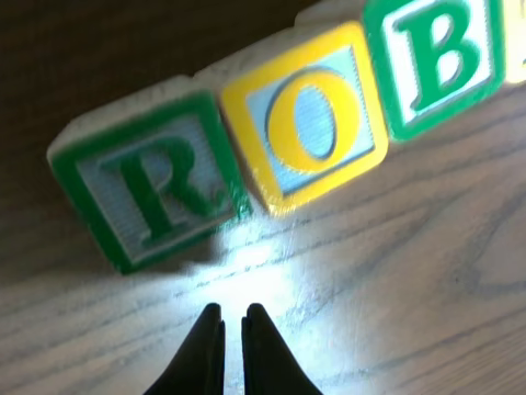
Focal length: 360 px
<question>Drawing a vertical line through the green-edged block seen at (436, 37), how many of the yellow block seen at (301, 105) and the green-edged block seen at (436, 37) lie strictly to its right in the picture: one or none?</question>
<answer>none</answer>
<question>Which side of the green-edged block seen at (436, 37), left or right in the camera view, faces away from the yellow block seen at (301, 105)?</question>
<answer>right</answer>
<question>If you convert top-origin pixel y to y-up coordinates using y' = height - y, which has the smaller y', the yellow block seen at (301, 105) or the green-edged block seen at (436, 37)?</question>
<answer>the yellow block</answer>
